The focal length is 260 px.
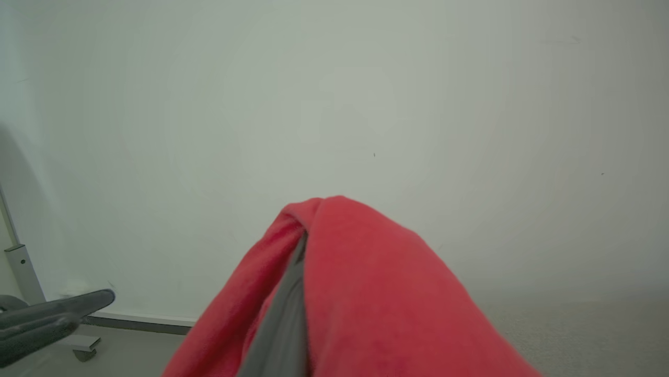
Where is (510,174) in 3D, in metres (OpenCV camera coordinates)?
(0.419, -0.084, 0.593)

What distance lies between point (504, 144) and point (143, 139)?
0.911 m

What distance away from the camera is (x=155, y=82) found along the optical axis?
63.4 cm

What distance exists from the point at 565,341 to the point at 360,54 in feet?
2.956

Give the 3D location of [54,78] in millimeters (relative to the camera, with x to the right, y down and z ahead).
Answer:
(-764, -360, 655)

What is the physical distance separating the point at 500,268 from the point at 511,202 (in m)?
0.180

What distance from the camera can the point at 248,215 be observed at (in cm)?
71.0

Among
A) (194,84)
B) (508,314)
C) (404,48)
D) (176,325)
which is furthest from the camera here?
(176,325)

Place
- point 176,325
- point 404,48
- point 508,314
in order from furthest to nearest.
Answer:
1. point 176,325
2. point 508,314
3. point 404,48

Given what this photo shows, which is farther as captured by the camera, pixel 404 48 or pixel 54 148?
pixel 54 148

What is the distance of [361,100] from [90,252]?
975 millimetres

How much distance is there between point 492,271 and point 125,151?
3.457 ft

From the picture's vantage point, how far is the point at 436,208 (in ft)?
2.102

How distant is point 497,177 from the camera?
0.599 meters

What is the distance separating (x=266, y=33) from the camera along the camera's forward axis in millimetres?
574

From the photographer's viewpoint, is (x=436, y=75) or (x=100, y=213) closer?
(x=436, y=75)

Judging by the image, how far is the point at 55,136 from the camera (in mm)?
707

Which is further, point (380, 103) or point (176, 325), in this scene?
point (176, 325)

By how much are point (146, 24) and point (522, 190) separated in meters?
0.993

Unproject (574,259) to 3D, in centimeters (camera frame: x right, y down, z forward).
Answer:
(62.3, 12.8, 63.1)

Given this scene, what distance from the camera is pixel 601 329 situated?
2.194 ft

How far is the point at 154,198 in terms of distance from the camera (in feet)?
2.389

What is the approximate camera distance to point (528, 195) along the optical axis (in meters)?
0.601
